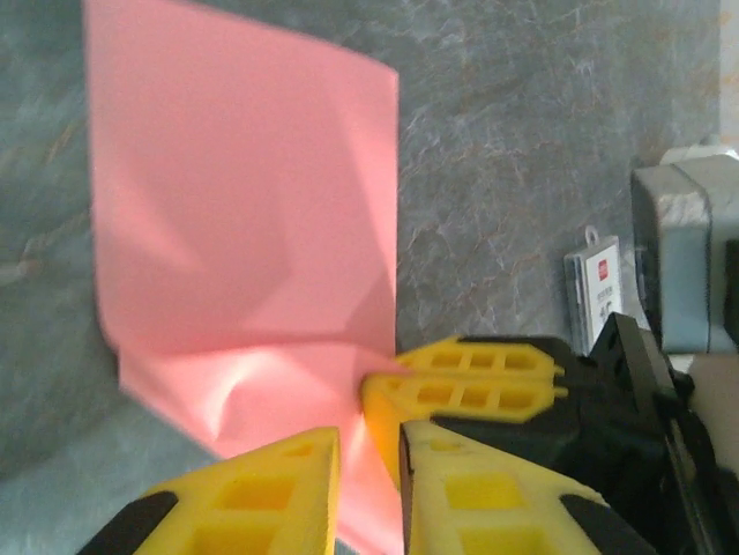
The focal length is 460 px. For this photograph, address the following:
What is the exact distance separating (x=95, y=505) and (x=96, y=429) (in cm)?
1.9

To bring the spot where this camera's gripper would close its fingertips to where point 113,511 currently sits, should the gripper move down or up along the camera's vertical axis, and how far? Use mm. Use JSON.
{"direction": "down", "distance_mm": 23}

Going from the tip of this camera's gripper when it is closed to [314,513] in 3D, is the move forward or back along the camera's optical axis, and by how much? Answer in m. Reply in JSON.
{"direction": "back", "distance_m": 0.028}

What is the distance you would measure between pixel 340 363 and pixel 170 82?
0.098m

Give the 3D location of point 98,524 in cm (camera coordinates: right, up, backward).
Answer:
(-6.5, -6.0, -11.0)

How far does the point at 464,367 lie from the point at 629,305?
25.2 cm

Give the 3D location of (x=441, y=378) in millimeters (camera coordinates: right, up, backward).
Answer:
(25, -33, -148)

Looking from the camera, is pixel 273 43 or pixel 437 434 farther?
pixel 273 43

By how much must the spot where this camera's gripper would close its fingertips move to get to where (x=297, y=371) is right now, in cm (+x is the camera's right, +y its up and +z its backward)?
(-2.2, 0.5, -5.0)

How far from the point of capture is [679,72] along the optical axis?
407 millimetres

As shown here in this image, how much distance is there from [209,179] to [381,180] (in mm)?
66

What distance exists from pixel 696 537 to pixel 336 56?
0.539ft

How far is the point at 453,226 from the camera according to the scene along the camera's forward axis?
198 mm

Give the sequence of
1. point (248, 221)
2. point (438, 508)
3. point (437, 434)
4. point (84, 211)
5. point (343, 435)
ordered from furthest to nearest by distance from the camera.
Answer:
point (343, 435)
point (248, 221)
point (84, 211)
point (437, 434)
point (438, 508)

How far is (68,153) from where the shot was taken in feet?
0.342

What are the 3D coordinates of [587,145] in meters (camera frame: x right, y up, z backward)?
(0.141, 0.084, -0.285)

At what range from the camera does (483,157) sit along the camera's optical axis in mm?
212

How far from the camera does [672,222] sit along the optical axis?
0.095 metres

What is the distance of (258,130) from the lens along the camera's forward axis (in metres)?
0.136

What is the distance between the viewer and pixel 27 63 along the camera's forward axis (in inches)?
3.90

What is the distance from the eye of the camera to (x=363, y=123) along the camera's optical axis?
0.162 metres

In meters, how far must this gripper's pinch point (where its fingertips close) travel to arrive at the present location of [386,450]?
0.060

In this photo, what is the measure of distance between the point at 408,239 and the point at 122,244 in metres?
0.103

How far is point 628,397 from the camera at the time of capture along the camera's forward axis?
128 millimetres

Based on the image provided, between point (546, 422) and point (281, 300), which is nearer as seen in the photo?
point (546, 422)

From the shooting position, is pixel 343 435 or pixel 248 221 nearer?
pixel 248 221

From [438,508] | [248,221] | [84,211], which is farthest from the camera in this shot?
[248,221]
